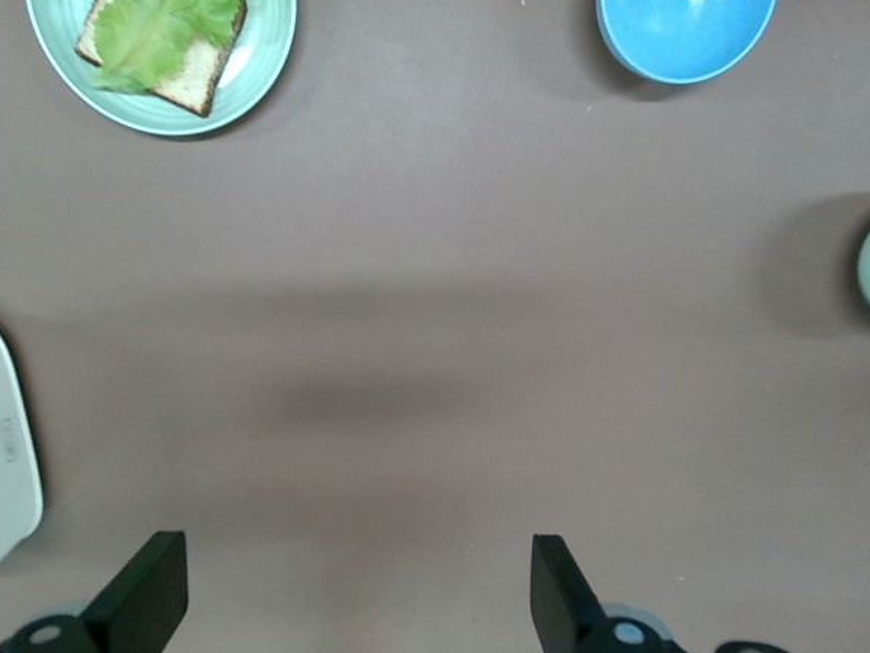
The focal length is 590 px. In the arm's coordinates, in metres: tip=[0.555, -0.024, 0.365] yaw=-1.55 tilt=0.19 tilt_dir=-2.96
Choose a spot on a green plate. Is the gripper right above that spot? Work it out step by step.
Green plate: at (267, 49)
Going straight down, the gripper lands at: (373, 284)
Offset right in the image ≈ -0.079 m
Offset up in the image ≈ 0.192 m
Image right, in the arm's axes = (cos(yaw), sin(yaw)) = (cos(-1.55), sin(-1.55)) = (0.021, -1.000)
Image up, in the arm's axes = (-sin(yaw), cos(yaw)) = (1.000, 0.021)
Move = offset right * image right + offset up * image up = -0.079 * (0.021, -1.000) + 0.192 * (1.000, 0.021) = (0.190, 0.083) m
Goal = tip + move = (0.555, -0.024) + (0.190, 0.083) = (0.745, 0.059) m
Distance to move = sqrt(0.190^2 + 0.083^2) = 0.207 m
Lined up (within 0.02 m)? 0.207 >= 0.02, so no
